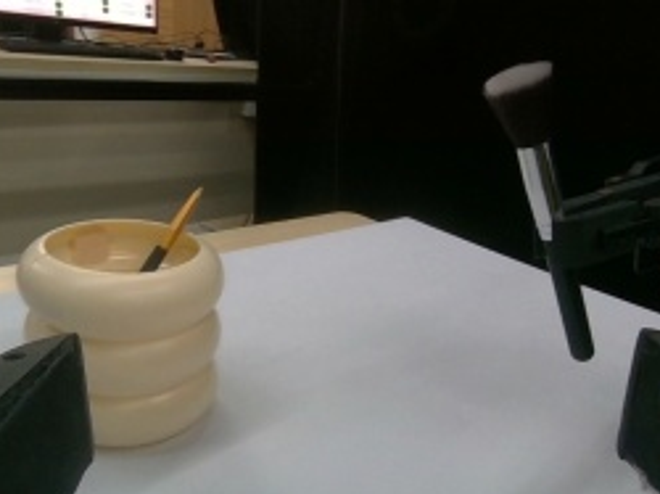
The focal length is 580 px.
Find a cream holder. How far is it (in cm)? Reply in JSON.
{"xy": [141, 315], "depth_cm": 26.4}
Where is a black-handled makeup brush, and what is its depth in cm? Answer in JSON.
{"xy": [518, 88], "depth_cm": 22.4}
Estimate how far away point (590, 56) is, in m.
1.041
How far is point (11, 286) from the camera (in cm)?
49.6
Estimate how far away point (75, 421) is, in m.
0.081
